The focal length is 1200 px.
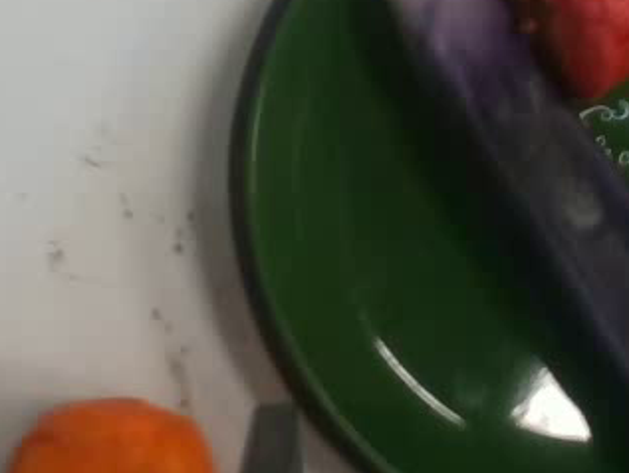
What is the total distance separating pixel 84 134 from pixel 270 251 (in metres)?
0.07

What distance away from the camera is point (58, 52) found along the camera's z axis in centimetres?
36.2

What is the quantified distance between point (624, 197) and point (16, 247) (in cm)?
17.4

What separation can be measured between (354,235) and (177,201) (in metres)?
0.05

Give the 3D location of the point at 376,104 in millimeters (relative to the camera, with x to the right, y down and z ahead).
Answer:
(19, -40, 364)

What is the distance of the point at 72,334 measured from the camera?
34.9cm

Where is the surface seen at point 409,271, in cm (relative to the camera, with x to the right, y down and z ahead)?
(2.9, 1.0, 35.9)

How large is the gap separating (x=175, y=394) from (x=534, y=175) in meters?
0.12

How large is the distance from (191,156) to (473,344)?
10.2cm

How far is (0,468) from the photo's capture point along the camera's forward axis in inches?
13.41

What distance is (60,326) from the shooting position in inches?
13.73

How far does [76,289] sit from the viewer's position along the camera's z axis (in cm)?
35.1

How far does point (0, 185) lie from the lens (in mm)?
354

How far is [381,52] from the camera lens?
364mm

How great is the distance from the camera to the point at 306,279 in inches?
13.81

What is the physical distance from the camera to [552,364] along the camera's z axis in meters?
0.36

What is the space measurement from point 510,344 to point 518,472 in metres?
0.04

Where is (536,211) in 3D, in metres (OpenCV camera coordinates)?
(0.062, -0.007, 0.332)
